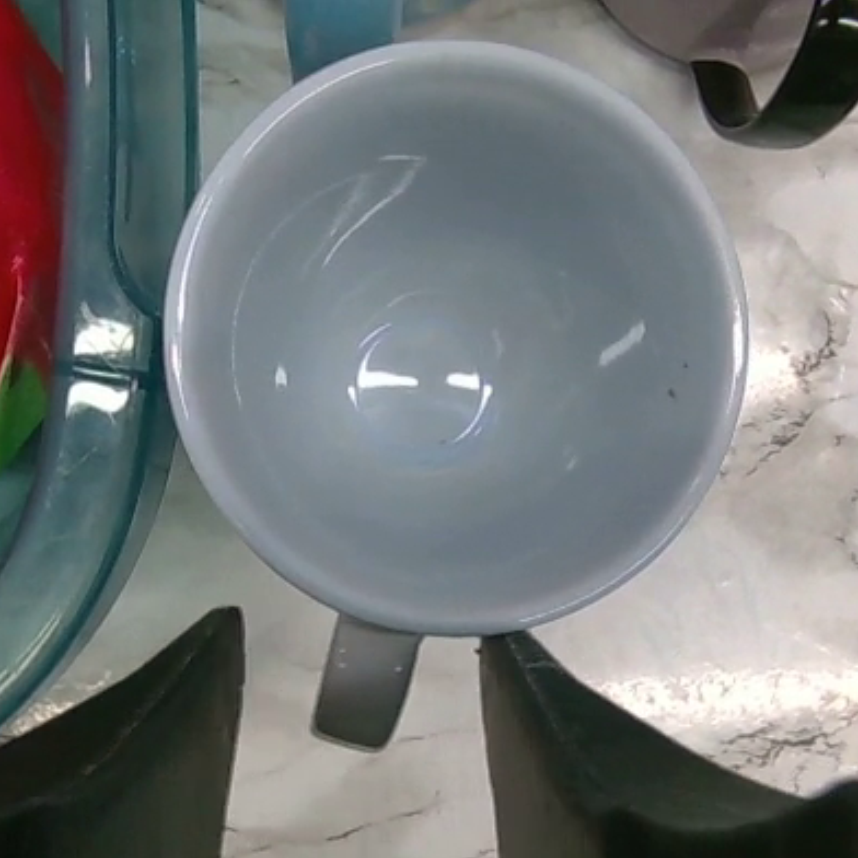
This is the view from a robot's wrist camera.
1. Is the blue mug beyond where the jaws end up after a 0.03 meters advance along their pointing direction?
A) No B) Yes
B
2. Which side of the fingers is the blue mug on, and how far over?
Left 0.004 meters
